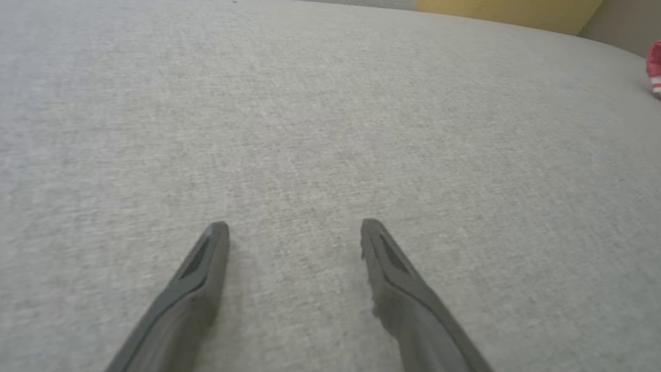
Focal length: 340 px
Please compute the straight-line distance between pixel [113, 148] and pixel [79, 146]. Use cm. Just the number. 1.2
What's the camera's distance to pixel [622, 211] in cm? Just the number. 16.9
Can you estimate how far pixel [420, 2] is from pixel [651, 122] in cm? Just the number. 46.4
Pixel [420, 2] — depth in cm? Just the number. 62.8
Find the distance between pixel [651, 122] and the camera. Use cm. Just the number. 26.6
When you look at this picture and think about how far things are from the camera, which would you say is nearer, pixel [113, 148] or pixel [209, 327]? pixel [209, 327]
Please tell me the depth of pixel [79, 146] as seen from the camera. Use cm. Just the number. 11.0
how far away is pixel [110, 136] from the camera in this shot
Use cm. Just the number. 11.7
